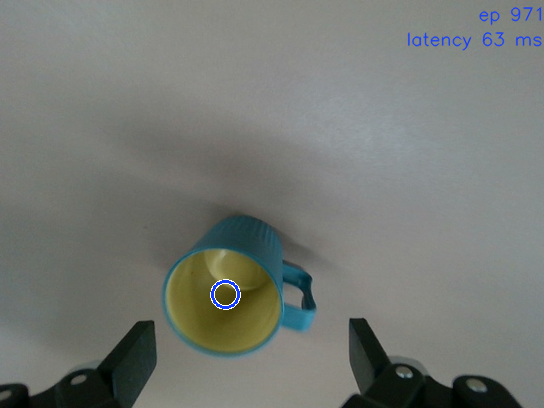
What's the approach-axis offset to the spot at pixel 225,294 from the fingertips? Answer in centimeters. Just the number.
13.0
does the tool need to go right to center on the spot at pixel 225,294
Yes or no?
no
